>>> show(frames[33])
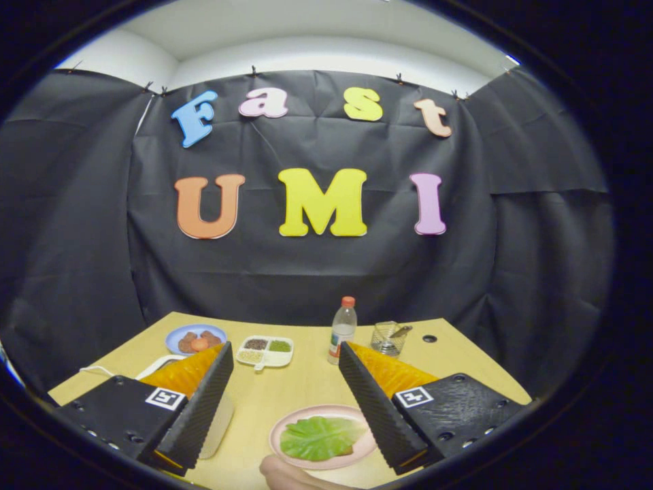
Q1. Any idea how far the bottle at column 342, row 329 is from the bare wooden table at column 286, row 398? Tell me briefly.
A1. Straight line: 24.0 cm.

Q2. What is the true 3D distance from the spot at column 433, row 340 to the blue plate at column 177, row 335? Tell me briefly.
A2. Looks like 85.8 cm.

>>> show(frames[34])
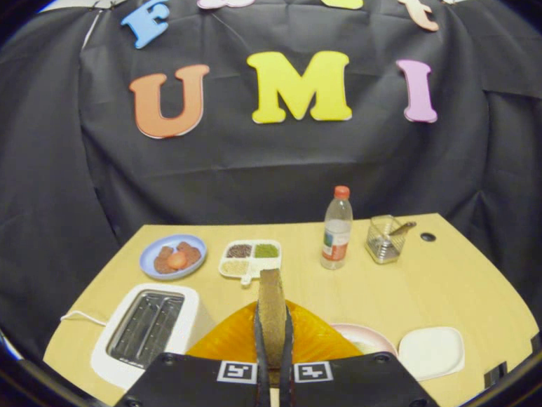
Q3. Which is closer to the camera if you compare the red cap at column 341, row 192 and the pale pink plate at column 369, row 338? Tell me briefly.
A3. Should be the pale pink plate.

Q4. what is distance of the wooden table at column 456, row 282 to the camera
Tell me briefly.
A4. Maybe 37.1 cm.

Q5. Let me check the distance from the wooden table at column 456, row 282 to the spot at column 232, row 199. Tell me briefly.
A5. Close to 79.9 cm.

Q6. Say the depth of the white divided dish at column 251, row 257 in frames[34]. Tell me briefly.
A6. Roughly 56.7 cm from the viewpoint.

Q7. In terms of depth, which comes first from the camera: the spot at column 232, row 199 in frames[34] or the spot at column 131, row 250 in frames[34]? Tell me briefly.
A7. Pretty sure it's the spot at column 131, row 250 in frames[34].

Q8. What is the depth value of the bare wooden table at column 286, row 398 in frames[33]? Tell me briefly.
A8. 36.5 cm, roughly.

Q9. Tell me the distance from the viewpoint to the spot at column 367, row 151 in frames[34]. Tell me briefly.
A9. 76.4 cm from the camera.

